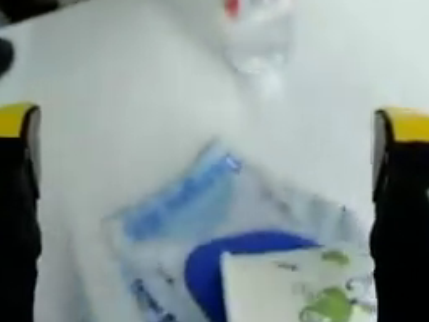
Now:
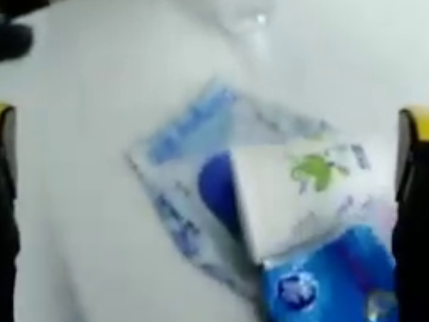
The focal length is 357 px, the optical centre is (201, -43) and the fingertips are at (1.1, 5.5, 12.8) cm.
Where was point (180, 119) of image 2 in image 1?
[168, 190]
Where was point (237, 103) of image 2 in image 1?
[240, 173]
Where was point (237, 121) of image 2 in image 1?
[239, 197]
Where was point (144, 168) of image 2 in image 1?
[120, 246]
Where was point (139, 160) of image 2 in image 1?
[115, 234]
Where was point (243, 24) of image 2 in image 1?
[255, 63]
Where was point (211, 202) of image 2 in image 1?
[198, 293]
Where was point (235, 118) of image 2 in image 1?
[237, 193]
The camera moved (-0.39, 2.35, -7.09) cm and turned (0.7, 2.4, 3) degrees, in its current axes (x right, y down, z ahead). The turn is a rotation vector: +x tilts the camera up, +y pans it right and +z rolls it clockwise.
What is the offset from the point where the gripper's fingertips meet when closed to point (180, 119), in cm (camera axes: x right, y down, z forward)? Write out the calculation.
In image 1: (168, 190)
Lens distortion: too large to triangulate
Depth ≈ 26.1 cm
Right of the camera ≈ -1.7 cm
Down from the camera ≈ 12.8 cm
From the fingertips = (right, down, depth) - fingertips = (-1.7, 12.8, 26.1) - (1.1, 5.5, 12.8) = (-2.8, 7.3, 13.3) cm
Between the fingers? no
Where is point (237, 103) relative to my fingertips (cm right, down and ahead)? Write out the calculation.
In image 1: (240, 173)
Lens distortion: too large to triangulate
Depth ≈ 27.0 cm
Right of the camera ≈ 2.8 cm
Down from the camera ≈ 11.7 cm
From the fingertips = (right, down, depth) - fingertips = (2.8, 11.7, 27.0) - (1.1, 5.5, 12.8) = (1.7, 6.2, 14.2) cm
Between the fingers? no
